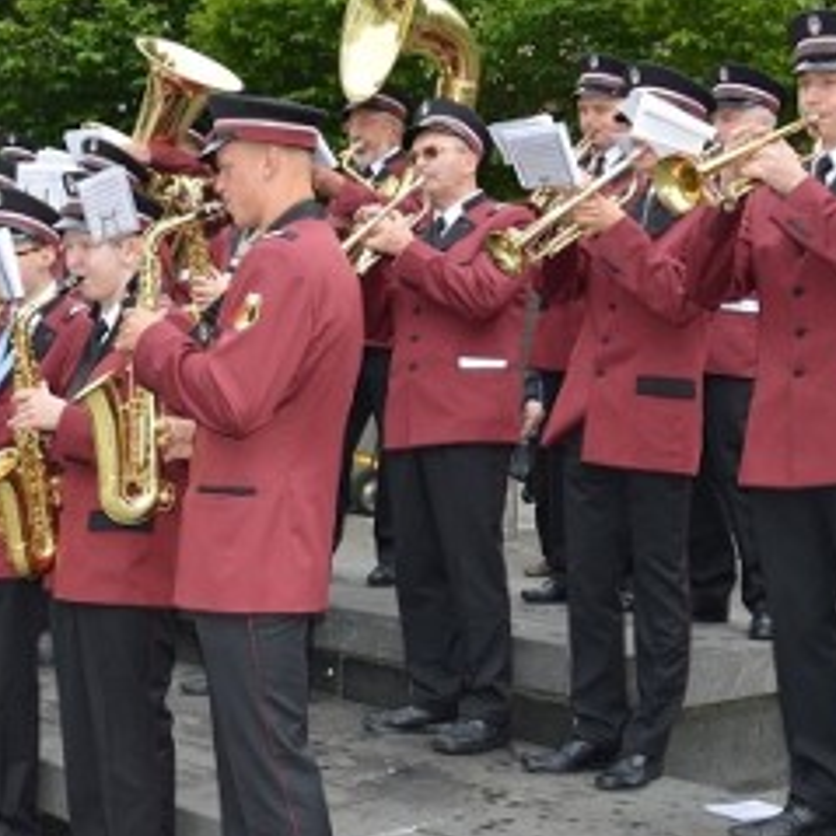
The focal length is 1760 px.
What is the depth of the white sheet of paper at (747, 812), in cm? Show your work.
Opposite edges: (705, 810), (781, 807)
True size ≈ 24.4 cm
Apparent size = √((781 − 705)² + (810 − 807)²) = 76 px
Depth = focal length × true size / apparent size = 1760 × 24.4 / 76 = 565.1 cm
